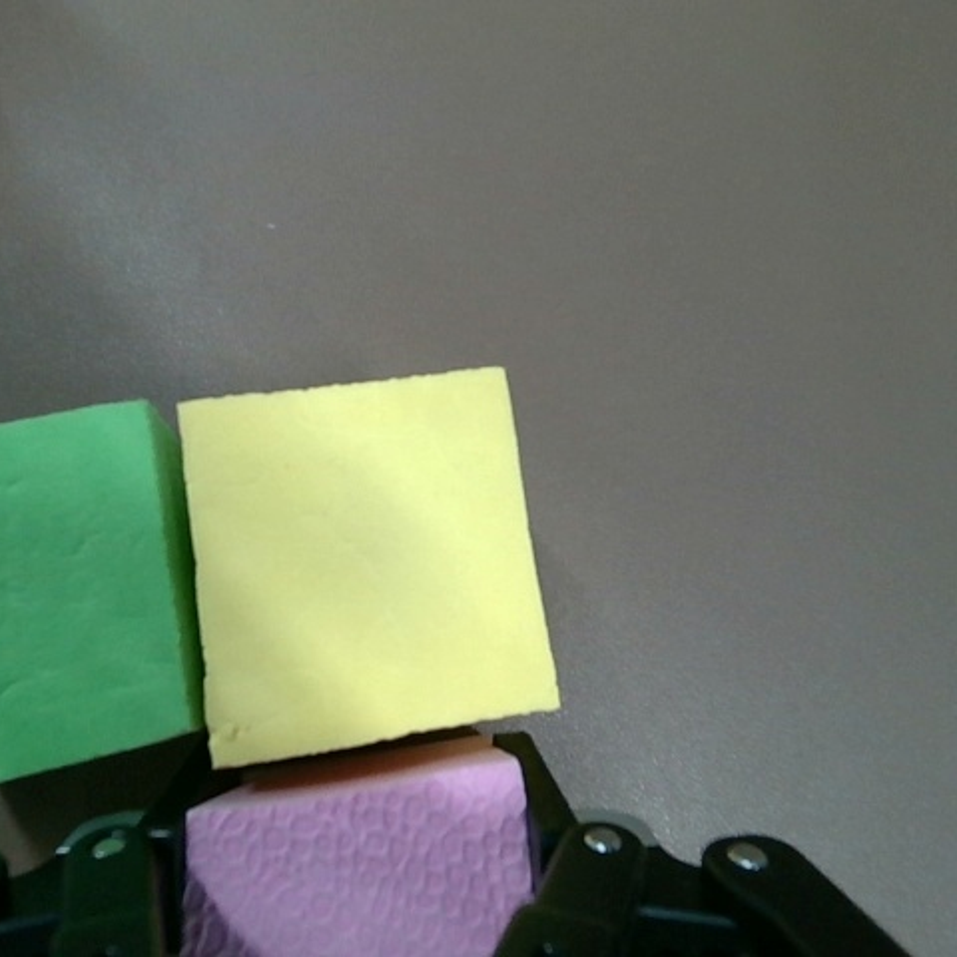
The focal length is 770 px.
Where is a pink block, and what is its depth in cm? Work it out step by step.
Pixel: (359, 864)
Endpoints: (186, 853), (529, 853)
Size in the image = 529 - 186 = 343 px
True size ≈ 5.5 cm
Distance = focal length · true size / size in the image = 770 · 5.5 / 343 = 12.3 cm
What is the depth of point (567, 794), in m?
0.184
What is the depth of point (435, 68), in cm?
22.3
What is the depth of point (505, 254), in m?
0.212
